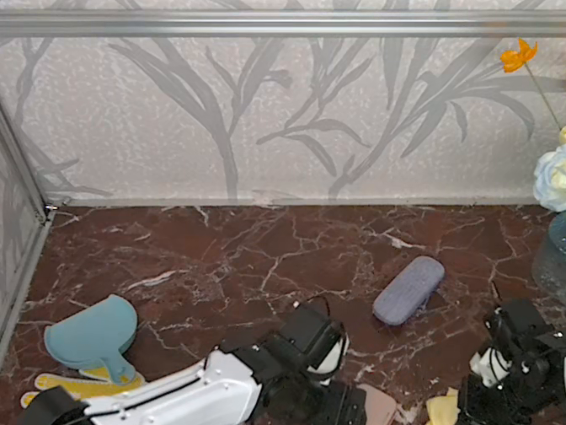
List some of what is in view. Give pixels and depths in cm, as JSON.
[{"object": "yellow white work glove", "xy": [93, 381], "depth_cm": 97.9}]
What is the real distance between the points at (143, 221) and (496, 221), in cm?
69.1
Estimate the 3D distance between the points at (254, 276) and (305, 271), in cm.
9.2
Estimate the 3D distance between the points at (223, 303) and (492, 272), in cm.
48.9
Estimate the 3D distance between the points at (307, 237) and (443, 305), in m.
0.287
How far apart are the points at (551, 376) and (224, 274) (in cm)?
63.1
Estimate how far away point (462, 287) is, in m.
1.112
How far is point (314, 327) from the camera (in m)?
0.703
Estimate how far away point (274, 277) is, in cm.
112.4
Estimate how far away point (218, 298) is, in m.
1.093
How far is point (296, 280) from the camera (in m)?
1.116
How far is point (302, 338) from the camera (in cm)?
70.0
